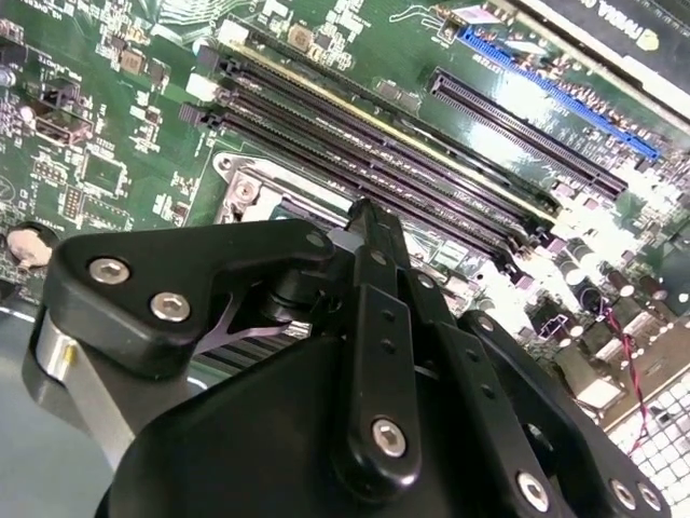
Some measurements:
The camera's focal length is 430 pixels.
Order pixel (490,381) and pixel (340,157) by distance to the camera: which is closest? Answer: pixel (490,381)
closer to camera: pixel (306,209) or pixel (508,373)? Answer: pixel (508,373)
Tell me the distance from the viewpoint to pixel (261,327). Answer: 10.8 centimeters
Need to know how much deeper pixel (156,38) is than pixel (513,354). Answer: 4.2 centimeters
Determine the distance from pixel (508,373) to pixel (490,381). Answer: 2.3 centimeters
